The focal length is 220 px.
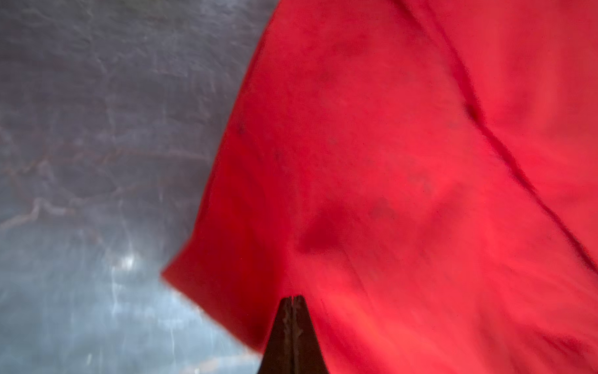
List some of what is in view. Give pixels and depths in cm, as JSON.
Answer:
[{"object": "red shorts", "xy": [388, 158], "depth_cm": 11.6}]

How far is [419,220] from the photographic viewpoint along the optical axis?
0.393 feet

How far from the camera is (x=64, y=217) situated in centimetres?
9.3

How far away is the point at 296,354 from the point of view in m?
0.07

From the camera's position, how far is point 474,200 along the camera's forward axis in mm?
123

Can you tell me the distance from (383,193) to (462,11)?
89 mm

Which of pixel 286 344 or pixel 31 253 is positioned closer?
pixel 286 344

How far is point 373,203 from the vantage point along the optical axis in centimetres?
11.9

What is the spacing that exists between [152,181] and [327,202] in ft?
0.28

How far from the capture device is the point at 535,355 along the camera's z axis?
14.1 cm

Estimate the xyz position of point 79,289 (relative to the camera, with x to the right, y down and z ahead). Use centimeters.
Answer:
(-10.2, 4.4, 10.0)

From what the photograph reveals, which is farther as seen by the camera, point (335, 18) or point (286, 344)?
point (335, 18)

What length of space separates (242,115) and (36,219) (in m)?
0.10

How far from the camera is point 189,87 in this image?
9.9 cm

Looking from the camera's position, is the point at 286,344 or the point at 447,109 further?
the point at 447,109

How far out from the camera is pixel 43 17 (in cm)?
8.0

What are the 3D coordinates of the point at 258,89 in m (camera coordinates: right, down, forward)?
(-0.020, -0.044, 0.106)

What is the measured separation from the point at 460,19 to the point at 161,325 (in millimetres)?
205
